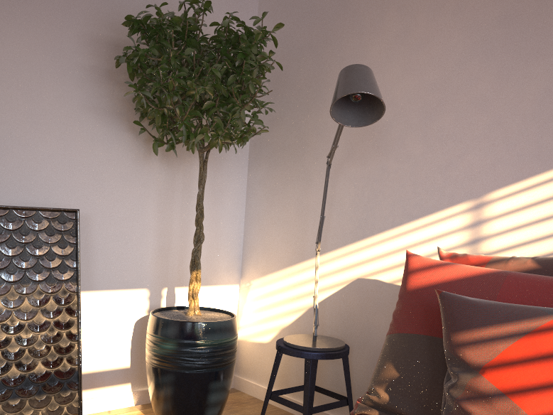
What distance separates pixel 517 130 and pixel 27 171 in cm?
208

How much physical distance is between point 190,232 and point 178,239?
0.27 feet

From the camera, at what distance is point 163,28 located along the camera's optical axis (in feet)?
8.81

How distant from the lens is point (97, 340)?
309 cm

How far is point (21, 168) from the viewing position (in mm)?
2823

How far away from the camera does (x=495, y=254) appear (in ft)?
8.04

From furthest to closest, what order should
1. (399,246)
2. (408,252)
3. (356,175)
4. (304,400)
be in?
(356,175) → (399,246) → (304,400) → (408,252)

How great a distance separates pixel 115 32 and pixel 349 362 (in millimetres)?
1936

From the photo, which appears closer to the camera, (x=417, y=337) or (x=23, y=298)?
(x=417, y=337)

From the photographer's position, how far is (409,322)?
1919 mm

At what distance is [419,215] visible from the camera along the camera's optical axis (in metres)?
2.73

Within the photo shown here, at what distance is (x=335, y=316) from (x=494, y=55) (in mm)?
1387

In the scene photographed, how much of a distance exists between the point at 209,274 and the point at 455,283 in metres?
1.84

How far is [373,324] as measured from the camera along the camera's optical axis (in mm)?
2891

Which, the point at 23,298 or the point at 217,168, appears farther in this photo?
the point at 217,168

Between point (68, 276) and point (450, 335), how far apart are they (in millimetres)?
1771

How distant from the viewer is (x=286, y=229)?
3381 millimetres

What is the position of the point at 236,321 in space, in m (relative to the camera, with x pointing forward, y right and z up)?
(2.99, -0.19, -0.55)

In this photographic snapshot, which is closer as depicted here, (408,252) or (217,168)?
(408,252)

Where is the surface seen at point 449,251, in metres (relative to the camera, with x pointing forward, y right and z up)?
(2.43, 0.68, -0.17)

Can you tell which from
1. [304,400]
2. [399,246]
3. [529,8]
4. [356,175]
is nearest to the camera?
[529,8]

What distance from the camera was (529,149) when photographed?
7.80 ft

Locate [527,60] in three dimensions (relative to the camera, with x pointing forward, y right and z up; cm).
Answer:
(241, 95, 55)
